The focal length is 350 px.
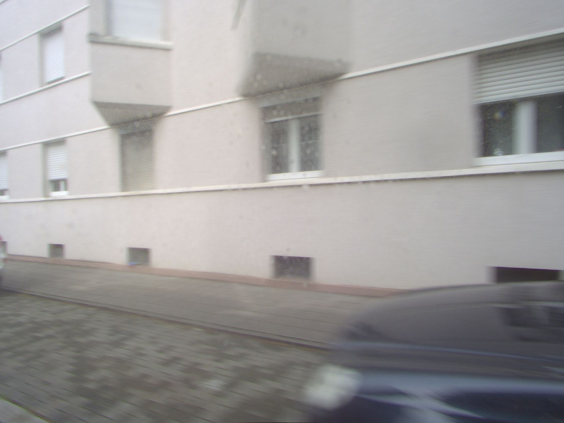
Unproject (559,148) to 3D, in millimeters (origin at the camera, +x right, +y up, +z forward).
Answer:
(3809, 830, 4831)

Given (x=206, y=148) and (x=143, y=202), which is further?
(x=143, y=202)

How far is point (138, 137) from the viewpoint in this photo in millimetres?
8167

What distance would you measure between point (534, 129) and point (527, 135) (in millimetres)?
385

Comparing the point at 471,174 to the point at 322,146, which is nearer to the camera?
the point at 471,174

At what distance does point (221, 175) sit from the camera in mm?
6827

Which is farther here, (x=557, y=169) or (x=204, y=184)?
(x=204, y=184)

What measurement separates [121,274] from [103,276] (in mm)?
368

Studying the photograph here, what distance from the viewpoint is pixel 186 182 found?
7.31m

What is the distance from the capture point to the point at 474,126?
15.7 feet

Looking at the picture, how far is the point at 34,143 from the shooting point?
10106 millimetres

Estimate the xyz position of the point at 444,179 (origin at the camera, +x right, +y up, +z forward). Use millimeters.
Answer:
(2306, 429, 4966)

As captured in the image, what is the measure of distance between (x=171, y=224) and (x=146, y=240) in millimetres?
881

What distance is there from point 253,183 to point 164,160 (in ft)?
7.88

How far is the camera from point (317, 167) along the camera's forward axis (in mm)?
6476

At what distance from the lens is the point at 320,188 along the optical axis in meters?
5.85

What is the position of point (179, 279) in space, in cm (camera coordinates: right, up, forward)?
(-213, -136, 716)

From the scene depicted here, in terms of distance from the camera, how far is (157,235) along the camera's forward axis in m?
7.68

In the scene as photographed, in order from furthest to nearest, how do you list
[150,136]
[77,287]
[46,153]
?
[46,153]
[150,136]
[77,287]

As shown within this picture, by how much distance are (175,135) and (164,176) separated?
0.90m

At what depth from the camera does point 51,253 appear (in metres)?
9.89

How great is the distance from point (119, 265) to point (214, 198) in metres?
3.26

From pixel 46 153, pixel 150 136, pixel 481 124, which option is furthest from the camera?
pixel 46 153
